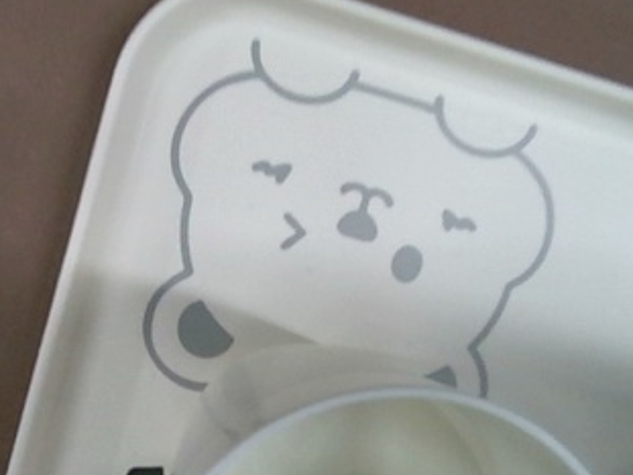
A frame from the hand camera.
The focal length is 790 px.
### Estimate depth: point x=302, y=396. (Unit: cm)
17.7 cm

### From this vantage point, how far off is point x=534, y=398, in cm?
22.1 cm

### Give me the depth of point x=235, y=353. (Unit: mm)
203 mm

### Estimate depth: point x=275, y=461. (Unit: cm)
20.3 cm

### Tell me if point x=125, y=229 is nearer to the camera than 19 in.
Yep

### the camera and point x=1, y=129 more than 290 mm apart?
Nope

